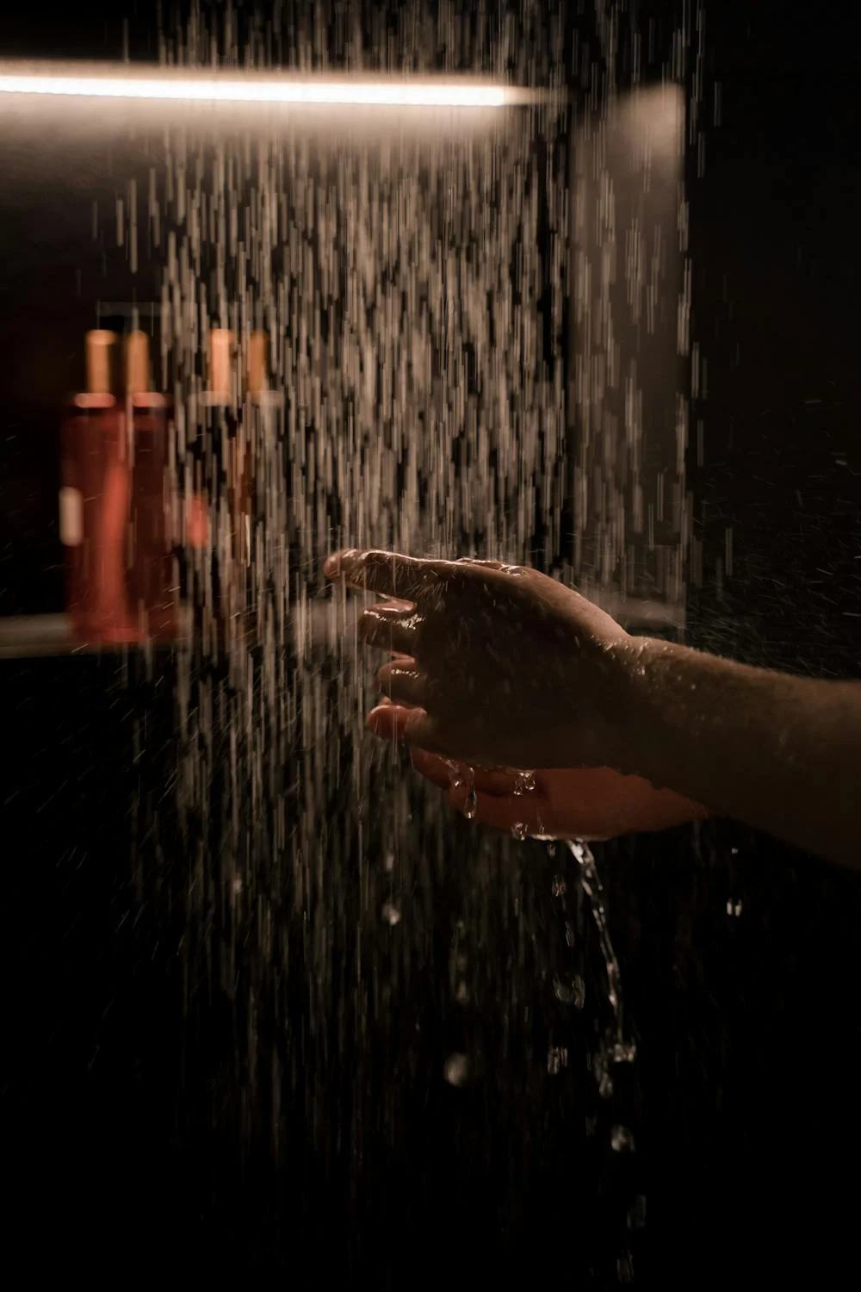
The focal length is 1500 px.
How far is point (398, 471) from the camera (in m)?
1.11
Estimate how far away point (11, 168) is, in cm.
102.8
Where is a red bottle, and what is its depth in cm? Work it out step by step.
Position in the image: (96, 503)
Edge pixels: (96, 332), (98, 642)
Size in the image = √((98 − 96)² + (642 − 332)²) = 310 px
True size ≈ 20.5 cm
Depth = focal length × true size ÷ size in the image = 1500 × 20.5 ÷ 310 = 99.2 cm
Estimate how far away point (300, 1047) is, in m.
1.12
